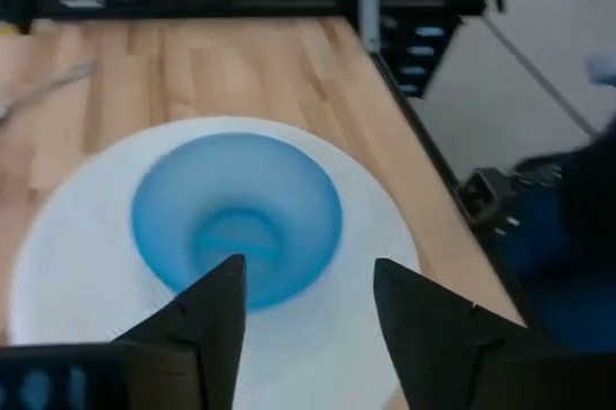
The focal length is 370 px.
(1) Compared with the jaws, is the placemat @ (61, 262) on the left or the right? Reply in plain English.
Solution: With the gripper as reference, the placemat @ (61, 262) sits to the left.
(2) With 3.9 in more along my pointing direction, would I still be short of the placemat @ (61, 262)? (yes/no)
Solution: yes
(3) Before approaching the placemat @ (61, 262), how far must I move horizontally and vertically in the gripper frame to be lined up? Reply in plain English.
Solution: Aligning the claw with the placemat @ (61, 262) in the gripper frame takes 8.2 in to the left and 4.0 in down.
